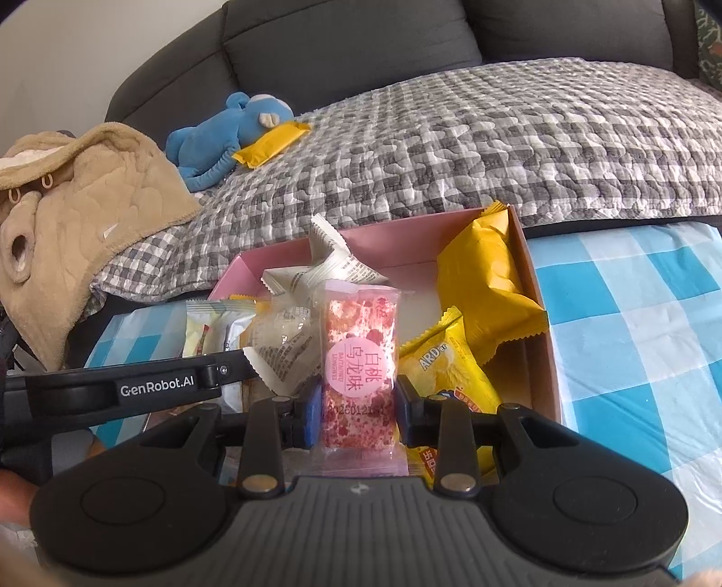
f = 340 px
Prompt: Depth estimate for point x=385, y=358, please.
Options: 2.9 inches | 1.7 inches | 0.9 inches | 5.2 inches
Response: 5.2 inches

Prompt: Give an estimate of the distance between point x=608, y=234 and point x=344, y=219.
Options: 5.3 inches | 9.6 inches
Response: 9.6 inches

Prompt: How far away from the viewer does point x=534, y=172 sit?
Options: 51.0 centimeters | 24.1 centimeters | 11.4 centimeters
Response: 24.1 centimeters

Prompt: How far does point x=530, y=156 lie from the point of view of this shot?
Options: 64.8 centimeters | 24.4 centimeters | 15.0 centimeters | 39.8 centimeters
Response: 24.4 centimeters

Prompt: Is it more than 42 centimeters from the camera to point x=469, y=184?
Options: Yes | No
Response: No

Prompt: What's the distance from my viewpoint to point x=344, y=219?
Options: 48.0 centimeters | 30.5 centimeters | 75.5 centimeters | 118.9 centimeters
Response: 30.5 centimeters

